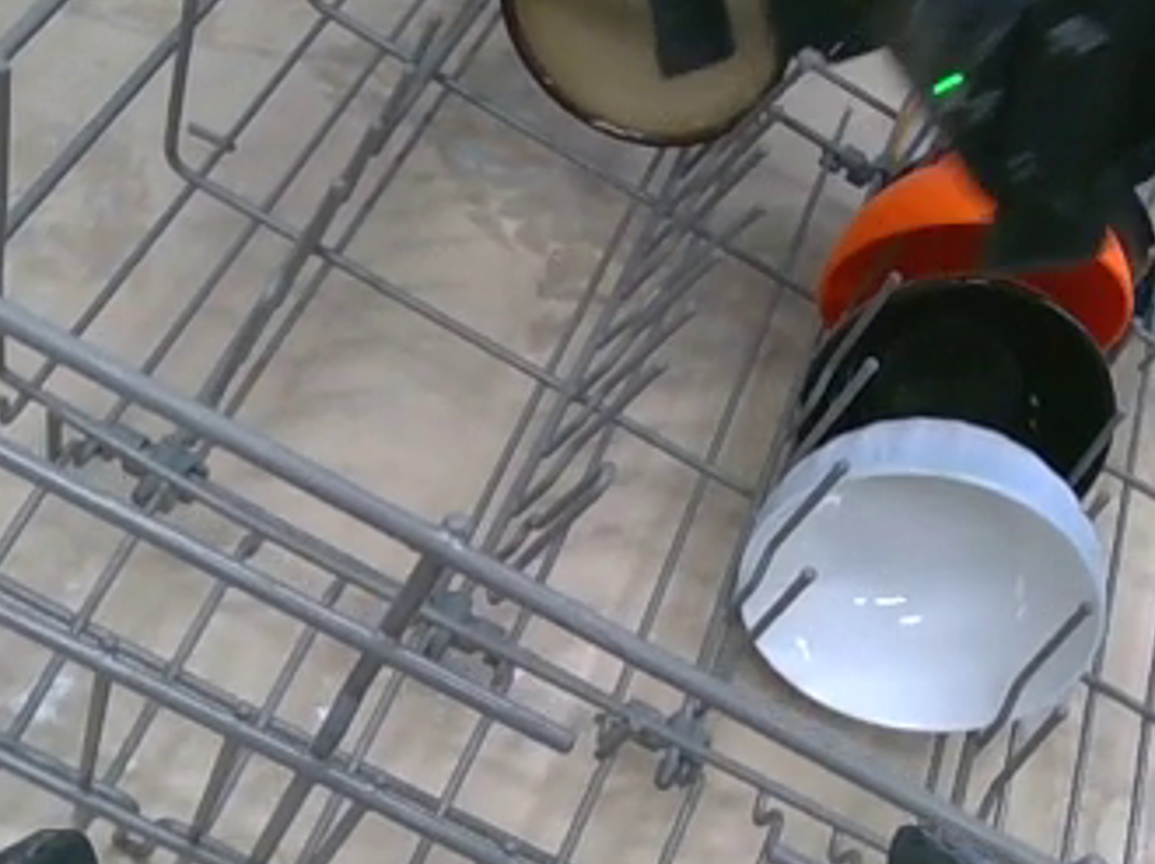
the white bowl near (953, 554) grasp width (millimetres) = 113
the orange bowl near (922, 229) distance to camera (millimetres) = 471
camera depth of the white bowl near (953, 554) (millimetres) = 448
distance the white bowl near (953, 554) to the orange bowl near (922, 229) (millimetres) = 117
